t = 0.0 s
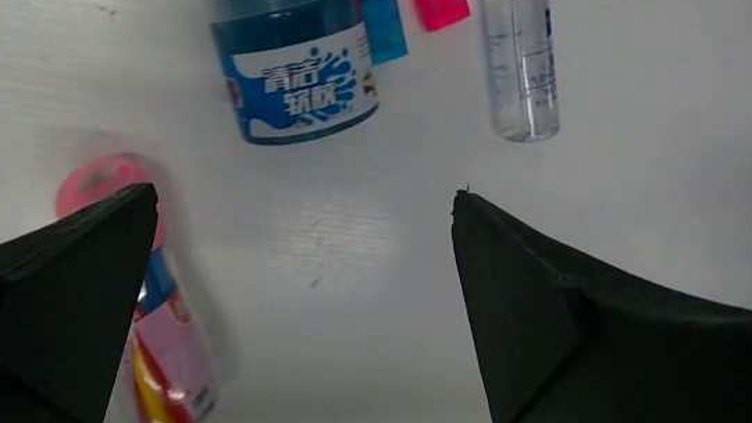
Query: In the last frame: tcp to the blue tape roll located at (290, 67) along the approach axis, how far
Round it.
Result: around 7 cm
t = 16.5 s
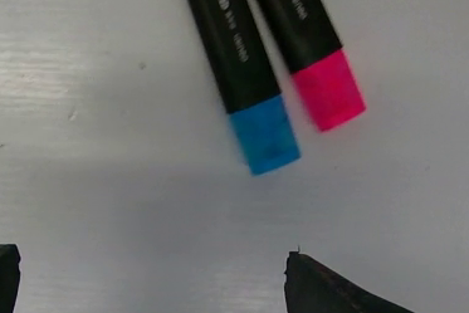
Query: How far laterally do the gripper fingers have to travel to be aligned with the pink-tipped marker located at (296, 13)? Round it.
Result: right: 6 cm
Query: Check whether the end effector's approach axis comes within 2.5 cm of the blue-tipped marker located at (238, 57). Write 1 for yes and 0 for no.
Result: 0
